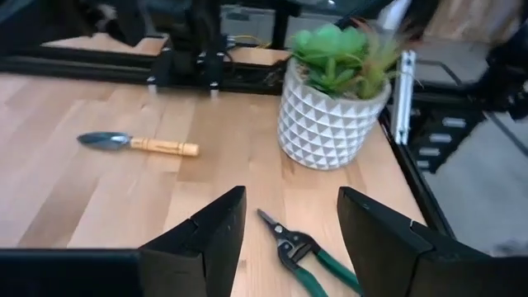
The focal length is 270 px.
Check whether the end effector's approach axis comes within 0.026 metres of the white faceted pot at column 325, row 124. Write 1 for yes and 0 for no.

0

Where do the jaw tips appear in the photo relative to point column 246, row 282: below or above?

above

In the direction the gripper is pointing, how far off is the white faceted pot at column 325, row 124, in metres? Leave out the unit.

0.214

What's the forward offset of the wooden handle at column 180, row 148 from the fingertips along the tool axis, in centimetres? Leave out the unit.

24.8

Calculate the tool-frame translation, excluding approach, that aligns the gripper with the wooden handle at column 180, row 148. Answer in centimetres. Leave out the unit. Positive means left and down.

(+12.9, +6.7)

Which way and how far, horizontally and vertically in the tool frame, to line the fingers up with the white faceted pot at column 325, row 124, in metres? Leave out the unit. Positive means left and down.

(-0.059, +0.023)

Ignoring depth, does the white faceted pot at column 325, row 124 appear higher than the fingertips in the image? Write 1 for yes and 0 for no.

1

